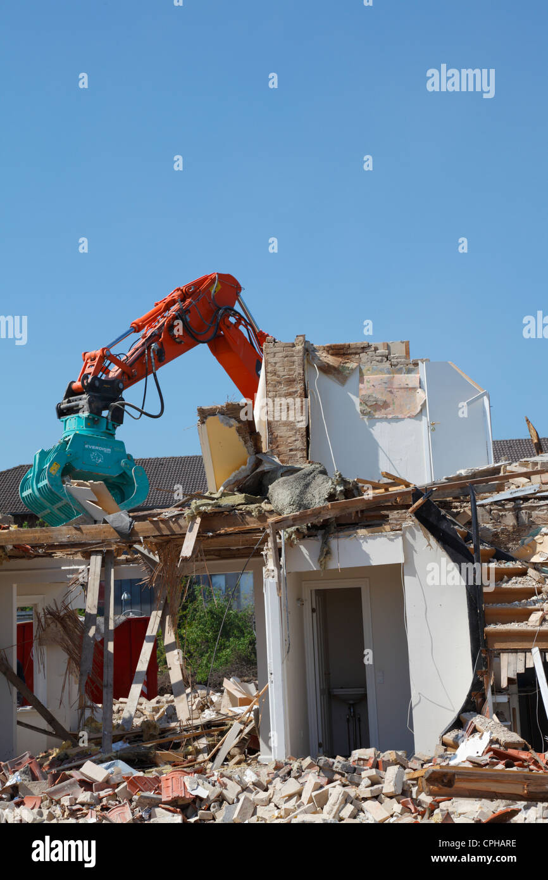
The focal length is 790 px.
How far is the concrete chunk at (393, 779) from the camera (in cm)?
776.2
